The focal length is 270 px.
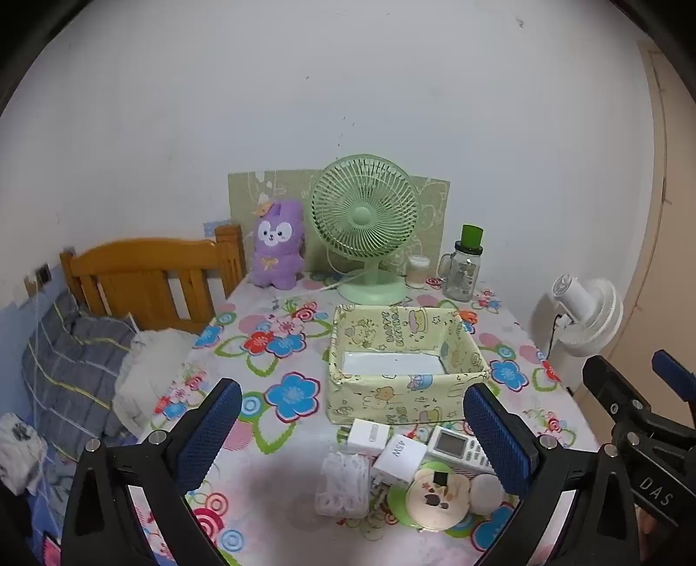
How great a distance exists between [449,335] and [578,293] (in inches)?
22.73

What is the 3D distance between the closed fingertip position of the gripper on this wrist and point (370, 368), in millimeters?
298

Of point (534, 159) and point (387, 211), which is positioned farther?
point (534, 159)

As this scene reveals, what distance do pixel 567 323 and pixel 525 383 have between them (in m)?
0.493

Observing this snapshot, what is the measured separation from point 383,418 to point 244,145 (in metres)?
0.693

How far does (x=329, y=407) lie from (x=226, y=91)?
768 mm

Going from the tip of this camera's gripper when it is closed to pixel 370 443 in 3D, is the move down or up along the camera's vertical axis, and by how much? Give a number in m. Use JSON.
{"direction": "down", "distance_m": 0.128}

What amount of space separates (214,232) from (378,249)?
455 mm

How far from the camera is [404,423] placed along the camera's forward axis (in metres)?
0.329

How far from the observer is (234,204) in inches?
25.67

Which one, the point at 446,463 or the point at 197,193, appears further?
the point at 197,193

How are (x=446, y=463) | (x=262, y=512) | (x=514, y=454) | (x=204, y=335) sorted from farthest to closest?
(x=204, y=335) → (x=446, y=463) → (x=262, y=512) → (x=514, y=454)

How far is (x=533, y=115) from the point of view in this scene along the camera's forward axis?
0.495 meters

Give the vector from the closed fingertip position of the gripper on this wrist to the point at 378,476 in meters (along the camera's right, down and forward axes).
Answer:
(0.029, 0.148, 0.111)

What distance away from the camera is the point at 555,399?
35.0 centimetres

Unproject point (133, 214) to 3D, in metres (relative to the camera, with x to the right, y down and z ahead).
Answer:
(-0.713, -0.294, 0.627)

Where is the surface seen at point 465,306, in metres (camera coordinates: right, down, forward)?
(0.282, 0.006, 0.616)

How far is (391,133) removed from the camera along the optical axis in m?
0.567

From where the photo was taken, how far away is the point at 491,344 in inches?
19.25

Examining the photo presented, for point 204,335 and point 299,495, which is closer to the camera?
point 299,495

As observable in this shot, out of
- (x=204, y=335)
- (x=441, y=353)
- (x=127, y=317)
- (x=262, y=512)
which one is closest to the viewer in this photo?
(x=262, y=512)

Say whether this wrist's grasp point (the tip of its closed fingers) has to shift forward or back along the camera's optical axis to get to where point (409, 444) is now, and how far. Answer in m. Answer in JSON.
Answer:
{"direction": "forward", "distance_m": 0.144}

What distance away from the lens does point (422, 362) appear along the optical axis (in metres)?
0.432

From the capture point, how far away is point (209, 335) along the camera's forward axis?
48.0 cm

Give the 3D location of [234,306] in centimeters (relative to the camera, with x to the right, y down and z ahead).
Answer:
(-26.9, 0.4, 58.0)

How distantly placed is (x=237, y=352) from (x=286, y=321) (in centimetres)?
12.9

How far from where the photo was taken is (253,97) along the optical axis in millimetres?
500
